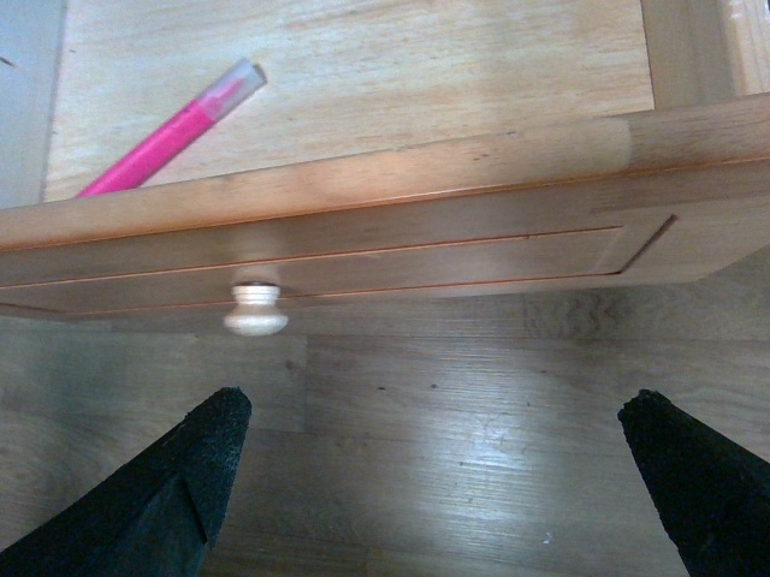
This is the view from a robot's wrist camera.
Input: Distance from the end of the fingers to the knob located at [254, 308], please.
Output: 11.5 cm
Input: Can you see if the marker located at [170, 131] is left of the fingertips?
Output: yes
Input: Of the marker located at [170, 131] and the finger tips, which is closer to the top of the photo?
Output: the marker located at [170, 131]
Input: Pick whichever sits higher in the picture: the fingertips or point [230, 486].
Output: the fingertips
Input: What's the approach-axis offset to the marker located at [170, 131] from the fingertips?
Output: 18.9 cm
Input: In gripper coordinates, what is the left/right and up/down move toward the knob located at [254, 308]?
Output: left: 6.2 cm, down: 3.3 cm
